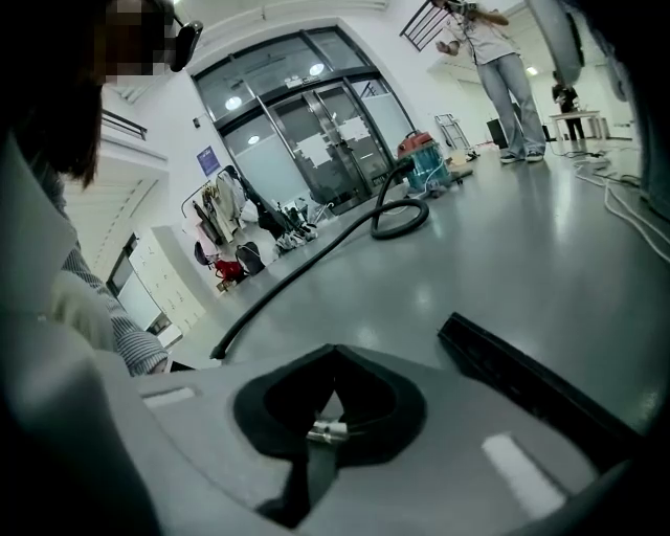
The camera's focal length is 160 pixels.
<question>Compared with pixel x=241, y=232, is pixel x=395, y=251 farther from the camera? (Y/N)</question>
<answer>N</answer>
<question>closest to cam between the loaded coat rack seen at x=218, y=219 and pixel x=381, y=182?</question>
<answer>The loaded coat rack seen at x=218, y=219 is closer.</answer>
<question>Estimate depth: pixel x=334, y=241.</question>
<answer>About 0.89 m from the camera.</answer>
<question>Let me know the depth of pixel x=356, y=307.</question>
<answer>About 0.39 m from the camera.</answer>
<question>I want to know how far pixel x=389, y=337 is from the camera.</question>
<answer>Somewhere near 0.27 m.</answer>
<question>How far apart, point to point, are the loaded coat rack seen at x=218, y=219 and pixel x=241, y=232?</question>
<answer>Straight line: 0.34 m.</answer>
